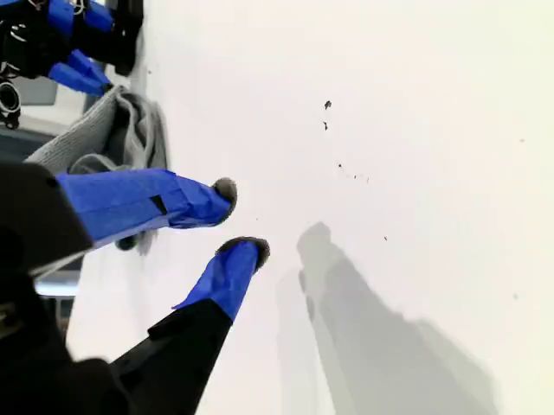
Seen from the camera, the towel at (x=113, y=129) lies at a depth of 41.2 cm.
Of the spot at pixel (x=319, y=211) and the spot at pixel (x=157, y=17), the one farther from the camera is the spot at pixel (x=157, y=17).
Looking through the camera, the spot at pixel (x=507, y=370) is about 8.8 cm away.
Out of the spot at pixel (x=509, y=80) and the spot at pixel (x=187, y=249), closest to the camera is the spot at pixel (x=509, y=80).
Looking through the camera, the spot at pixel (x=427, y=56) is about 11.6 cm away.
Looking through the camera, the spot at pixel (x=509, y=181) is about 9.2 cm away.
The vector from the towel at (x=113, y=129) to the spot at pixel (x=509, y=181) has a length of 40.0 cm.
